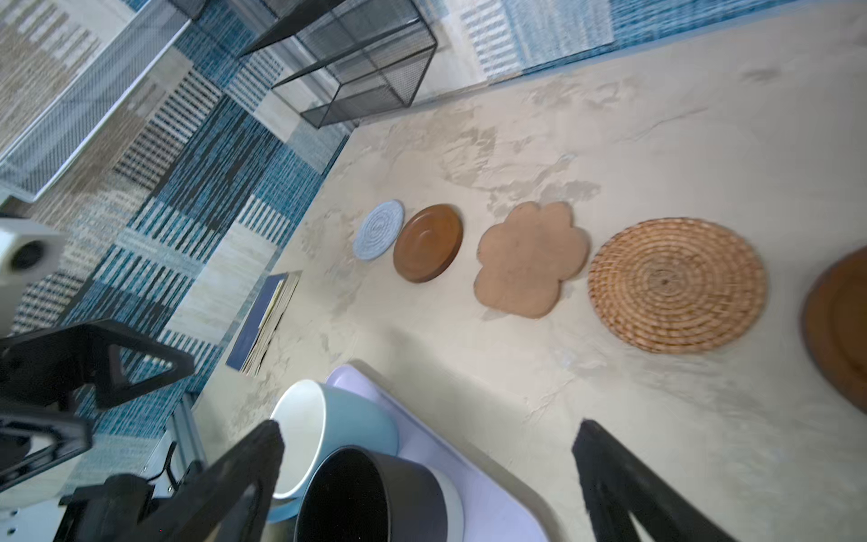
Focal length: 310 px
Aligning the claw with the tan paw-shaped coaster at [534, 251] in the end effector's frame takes 112mm to the right and 40mm down.
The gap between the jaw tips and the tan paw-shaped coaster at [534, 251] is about 253mm.
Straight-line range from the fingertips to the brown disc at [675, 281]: 237mm.
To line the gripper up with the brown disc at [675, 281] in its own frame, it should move 190mm to the right and 26mm down.
